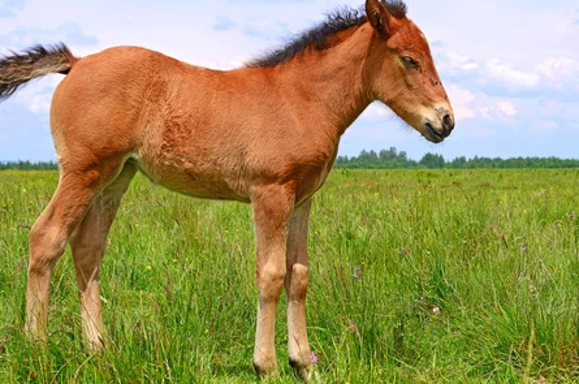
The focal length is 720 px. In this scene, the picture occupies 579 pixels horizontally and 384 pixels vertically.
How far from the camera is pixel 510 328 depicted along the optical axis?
5.17 metres

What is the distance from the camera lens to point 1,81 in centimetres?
562

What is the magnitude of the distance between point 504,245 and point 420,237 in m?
0.81

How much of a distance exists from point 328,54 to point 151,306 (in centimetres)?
286

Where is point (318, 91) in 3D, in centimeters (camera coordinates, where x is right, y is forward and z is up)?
(20, 507, 71)

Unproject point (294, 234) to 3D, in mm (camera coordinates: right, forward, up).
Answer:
(38, 5228, -311)

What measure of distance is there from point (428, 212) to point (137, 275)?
3.42 metres

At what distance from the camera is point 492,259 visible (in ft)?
21.6

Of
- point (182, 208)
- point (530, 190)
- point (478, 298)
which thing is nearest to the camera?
point (478, 298)

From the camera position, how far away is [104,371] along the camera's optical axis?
4251 millimetres

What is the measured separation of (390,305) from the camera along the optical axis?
19.2 ft

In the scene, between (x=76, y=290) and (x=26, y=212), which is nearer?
(x=76, y=290)

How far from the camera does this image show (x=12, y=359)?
4391 mm

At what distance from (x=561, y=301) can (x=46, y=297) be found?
3.88 meters

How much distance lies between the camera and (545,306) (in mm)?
5270

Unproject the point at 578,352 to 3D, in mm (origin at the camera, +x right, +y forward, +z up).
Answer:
(2012, 5013, -1114)

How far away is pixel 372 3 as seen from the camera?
15.8 ft

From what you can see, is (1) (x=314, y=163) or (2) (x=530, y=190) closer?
(1) (x=314, y=163)

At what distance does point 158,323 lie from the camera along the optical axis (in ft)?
14.2

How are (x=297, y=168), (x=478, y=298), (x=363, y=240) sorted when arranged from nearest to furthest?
(x=297, y=168) < (x=478, y=298) < (x=363, y=240)

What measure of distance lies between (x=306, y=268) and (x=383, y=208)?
5.53 metres

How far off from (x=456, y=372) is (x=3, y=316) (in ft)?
11.1

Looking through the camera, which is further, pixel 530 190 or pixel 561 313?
pixel 530 190
